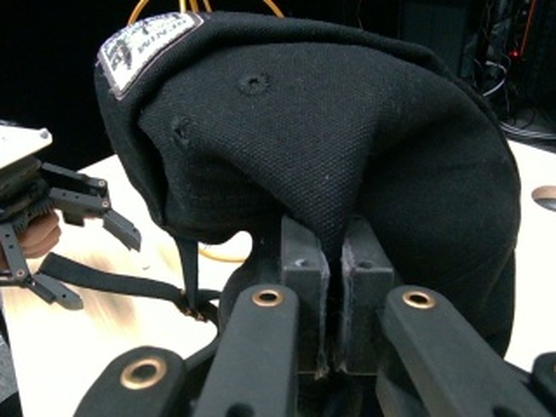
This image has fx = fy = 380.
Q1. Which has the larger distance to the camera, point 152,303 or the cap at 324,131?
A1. point 152,303

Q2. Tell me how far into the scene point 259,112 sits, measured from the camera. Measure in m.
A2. 0.089

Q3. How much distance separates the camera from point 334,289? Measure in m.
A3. 0.087

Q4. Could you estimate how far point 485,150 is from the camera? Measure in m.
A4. 0.109

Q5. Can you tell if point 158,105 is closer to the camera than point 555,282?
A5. Yes

